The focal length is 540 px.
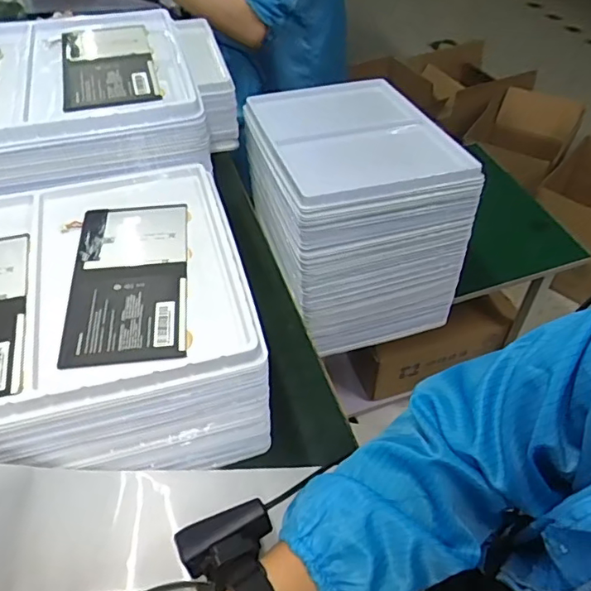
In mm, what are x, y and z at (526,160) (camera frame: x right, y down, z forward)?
(679, -396, 1577)

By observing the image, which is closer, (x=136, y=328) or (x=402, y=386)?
(x=136, y=328)

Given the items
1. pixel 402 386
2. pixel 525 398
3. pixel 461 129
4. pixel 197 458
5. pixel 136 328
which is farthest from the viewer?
pixel 461 129

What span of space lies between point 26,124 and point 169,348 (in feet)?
0.837

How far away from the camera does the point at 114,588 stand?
0.409 m

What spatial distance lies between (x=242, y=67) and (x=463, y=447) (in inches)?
38.67

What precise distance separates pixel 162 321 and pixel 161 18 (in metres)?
0.431

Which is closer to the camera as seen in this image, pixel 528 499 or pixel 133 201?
pixel 528 499

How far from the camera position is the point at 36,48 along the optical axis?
1.893 ft

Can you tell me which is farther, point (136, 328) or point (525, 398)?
point (136, 328)

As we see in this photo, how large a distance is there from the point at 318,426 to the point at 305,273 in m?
0.241

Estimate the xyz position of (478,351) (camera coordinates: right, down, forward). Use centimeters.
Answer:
(40.9, 12.5, 120.1)

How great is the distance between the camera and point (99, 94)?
518 mm

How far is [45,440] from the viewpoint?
0.387 meters

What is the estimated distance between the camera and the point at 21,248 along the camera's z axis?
46.3 cm

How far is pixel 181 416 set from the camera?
16.56 inches

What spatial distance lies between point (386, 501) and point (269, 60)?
0.990 meters

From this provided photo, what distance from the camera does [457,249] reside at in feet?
2.483

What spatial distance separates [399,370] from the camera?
117.3 cm

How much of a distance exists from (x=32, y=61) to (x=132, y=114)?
162mm

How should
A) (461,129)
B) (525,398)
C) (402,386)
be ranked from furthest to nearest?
(461,129), (402,386), (525,398)

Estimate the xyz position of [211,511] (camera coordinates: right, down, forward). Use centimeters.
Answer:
(-7.2, 18.6, 46.1)

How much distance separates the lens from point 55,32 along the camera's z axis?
60.3 cm
